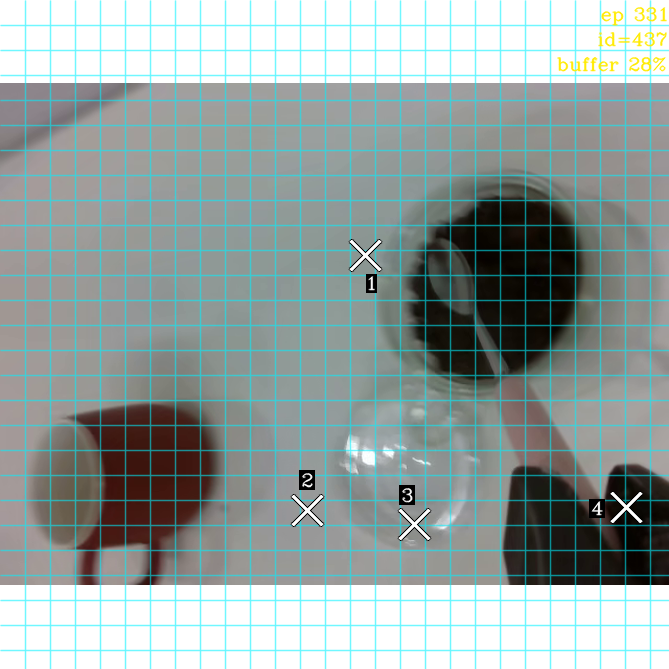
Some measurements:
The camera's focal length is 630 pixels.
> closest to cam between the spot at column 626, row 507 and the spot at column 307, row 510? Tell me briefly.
Looks like the spot at column 626, row 507.
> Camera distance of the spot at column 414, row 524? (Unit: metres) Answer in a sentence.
I'd estimate 0.342 m.
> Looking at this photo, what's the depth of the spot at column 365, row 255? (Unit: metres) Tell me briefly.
0.374 m from the camera.
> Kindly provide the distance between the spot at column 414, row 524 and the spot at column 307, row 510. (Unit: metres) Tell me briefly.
Roughly 0.073 m.
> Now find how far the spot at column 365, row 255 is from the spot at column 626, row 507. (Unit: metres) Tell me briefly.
Straight line: 0.271 m.
